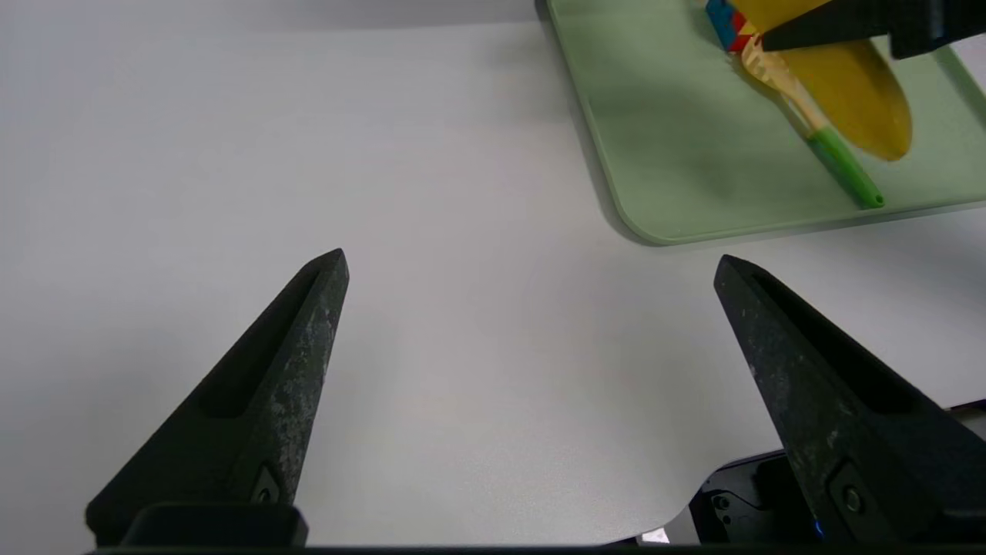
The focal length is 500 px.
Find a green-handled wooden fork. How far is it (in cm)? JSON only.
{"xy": [765, 64], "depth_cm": 41.5}
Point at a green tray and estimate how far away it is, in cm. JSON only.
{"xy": [717, 174], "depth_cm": 37.8}
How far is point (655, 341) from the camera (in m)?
0.320
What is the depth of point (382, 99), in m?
0.364
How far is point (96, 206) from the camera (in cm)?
30.5
